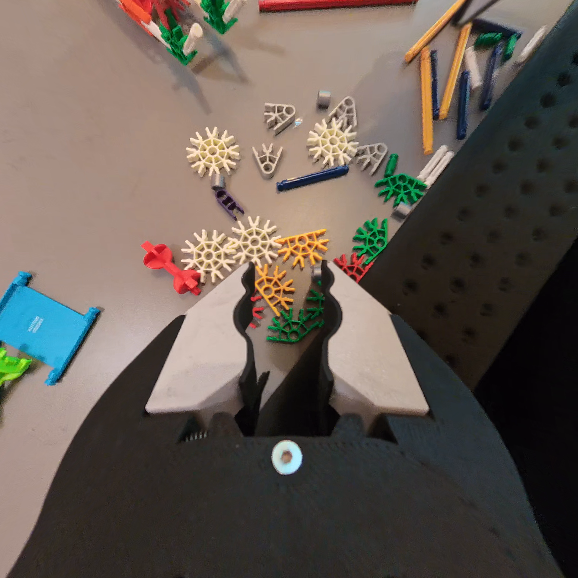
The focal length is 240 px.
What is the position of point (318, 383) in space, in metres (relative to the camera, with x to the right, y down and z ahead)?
(0.018, 0.060, 0.153)

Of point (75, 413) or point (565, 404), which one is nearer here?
point (565, 404)

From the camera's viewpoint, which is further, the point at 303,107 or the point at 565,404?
the point at 303,107

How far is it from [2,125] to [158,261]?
0.16 m

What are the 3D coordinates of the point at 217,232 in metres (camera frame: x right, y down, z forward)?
(-0.051, -0.040, 0.174)

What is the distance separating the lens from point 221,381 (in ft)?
0.22

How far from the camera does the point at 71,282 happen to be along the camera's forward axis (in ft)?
0.56

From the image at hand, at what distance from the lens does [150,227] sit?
0.575 feet

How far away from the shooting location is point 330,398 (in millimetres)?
73

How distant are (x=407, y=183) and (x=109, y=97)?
232 millimetres

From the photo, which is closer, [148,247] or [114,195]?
[148,247]

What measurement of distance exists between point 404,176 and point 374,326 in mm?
146

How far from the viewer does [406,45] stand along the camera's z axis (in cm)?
19.7

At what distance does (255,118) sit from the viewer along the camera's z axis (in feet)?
0.61

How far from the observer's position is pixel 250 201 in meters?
0.18

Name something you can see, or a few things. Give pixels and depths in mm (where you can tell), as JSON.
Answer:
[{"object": "grey spacer", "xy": [316, 273]}, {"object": "grey table", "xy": [78, 141], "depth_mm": 179}, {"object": "yellow fan connector", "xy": [273, 289], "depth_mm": 169}, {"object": "green connector", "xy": [294, 325], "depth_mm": 172}]

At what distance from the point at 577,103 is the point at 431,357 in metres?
0.24

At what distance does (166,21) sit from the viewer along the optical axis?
0.15m
